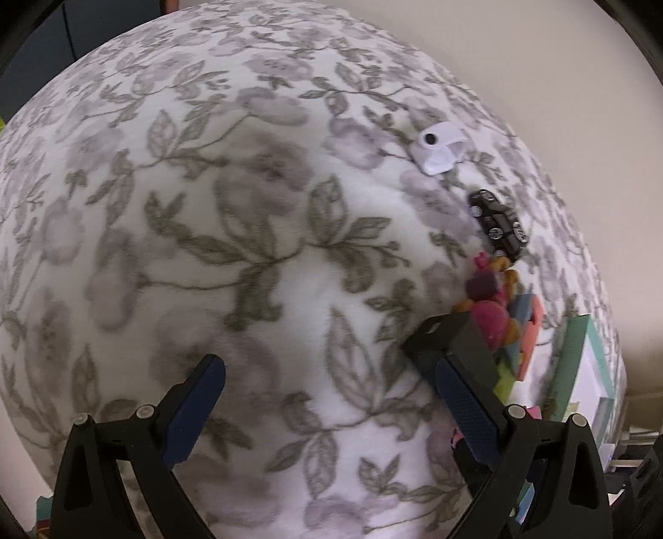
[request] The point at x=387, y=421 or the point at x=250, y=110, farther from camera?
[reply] The point at x=250, y=110.
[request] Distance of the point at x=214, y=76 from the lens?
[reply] Approximately 18.0 cm.
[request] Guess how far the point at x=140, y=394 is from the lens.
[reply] Approximately 10.1 cm.
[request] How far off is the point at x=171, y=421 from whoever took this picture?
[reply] Approximately 5.9 cm.
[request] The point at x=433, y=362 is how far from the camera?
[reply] Approximately 12.5 cm.
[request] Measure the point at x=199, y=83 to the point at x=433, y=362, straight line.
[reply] Approximately 28.8 cm.
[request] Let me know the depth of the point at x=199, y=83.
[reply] Approximately 17.3 cm.
